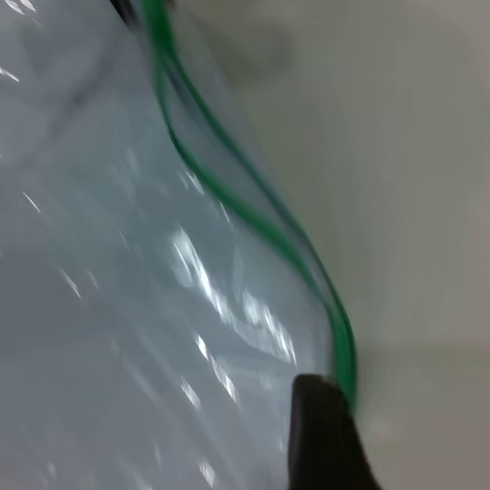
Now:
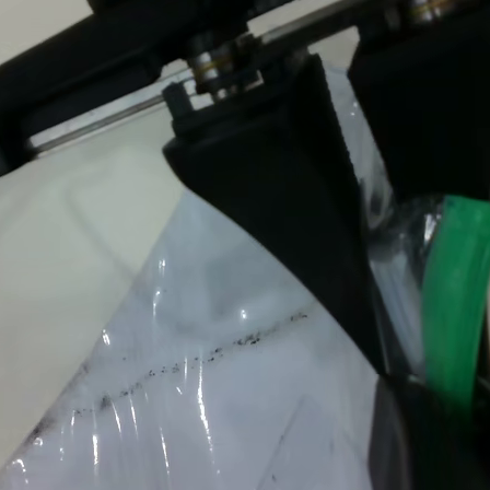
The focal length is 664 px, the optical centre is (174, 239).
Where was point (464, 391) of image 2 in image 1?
on the gripper
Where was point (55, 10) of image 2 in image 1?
out of view
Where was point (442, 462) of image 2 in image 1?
on the gripper
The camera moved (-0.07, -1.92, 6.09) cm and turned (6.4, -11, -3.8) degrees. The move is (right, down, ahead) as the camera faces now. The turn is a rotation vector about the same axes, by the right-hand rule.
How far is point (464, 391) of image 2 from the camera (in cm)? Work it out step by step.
In image 1: it moves with the camera, so can't triangulate
Depth by eye ~ 10.6 cm
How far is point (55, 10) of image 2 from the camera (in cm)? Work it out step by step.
In image 1: out of view, so can't triangulate
Depth by eye ~ 40.5 cm
